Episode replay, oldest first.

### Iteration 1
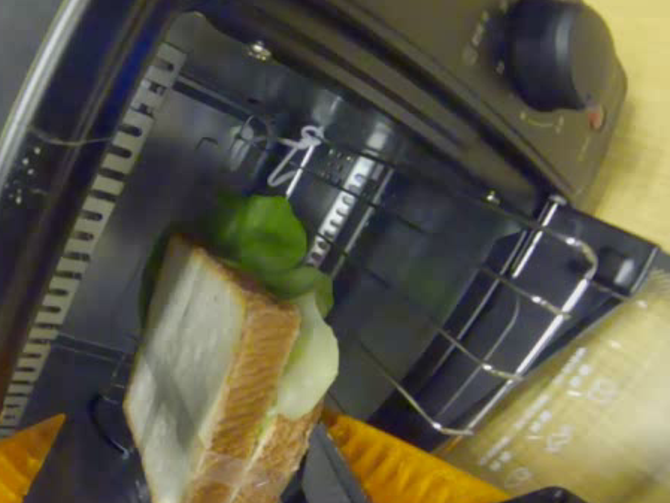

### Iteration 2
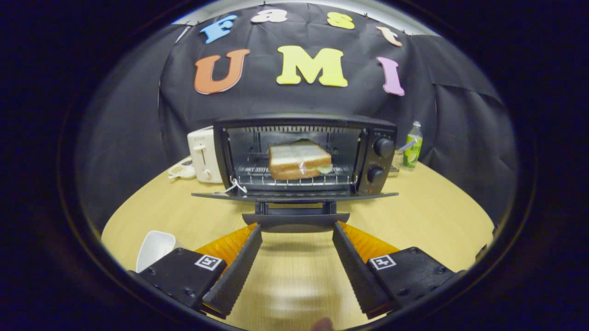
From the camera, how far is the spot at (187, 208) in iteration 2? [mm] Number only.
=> 257
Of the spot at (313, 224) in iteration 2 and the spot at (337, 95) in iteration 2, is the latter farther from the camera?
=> yes
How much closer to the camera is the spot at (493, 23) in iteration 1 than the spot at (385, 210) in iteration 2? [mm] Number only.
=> 164
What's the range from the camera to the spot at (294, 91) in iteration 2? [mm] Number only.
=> 609
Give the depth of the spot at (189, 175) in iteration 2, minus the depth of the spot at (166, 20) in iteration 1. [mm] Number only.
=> 305
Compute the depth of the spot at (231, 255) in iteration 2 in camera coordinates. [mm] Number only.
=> 83
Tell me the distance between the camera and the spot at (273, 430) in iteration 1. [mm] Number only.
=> 120
